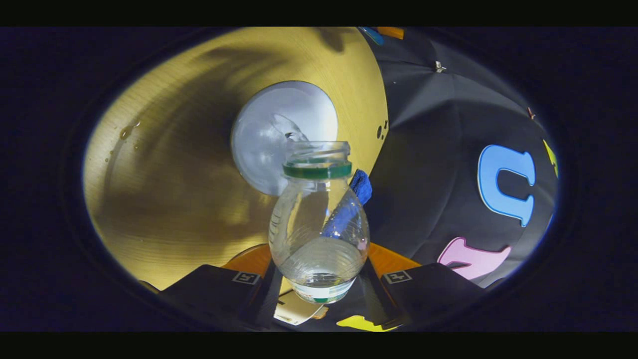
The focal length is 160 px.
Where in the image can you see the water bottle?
(319, 224)

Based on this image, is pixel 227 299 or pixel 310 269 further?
pixel 310 269

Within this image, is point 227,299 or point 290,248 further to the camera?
point 290,248

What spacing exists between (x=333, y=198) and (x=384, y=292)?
0.066 metres

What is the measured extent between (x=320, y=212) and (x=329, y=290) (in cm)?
6.8

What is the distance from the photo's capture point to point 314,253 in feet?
0.291

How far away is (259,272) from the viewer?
0.088m

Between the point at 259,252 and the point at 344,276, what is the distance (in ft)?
0.216

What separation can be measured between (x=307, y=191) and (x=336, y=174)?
18 mm

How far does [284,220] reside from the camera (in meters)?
0.091

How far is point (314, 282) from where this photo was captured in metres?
0.092

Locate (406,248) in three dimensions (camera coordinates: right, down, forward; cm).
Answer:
(24.6, 16.1, 36.7)

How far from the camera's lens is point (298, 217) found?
8.8 cm

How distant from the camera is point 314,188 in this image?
8.7 centimetres

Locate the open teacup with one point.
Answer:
[279, 134]

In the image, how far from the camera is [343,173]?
0.084 meters

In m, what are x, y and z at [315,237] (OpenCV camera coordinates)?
(0.001, 0.026, 0.088)

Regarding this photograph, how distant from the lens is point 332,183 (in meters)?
0.086
